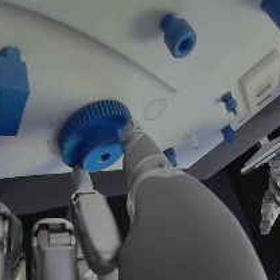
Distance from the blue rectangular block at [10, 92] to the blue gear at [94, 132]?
6.7 centimetres
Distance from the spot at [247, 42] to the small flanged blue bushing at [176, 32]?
8.4 centimetres
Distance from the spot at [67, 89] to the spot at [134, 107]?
5.7 centimetres
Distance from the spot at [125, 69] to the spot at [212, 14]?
5.5 centimetres
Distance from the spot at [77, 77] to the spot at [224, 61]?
12.1 centimetres
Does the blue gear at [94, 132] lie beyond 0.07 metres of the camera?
yes
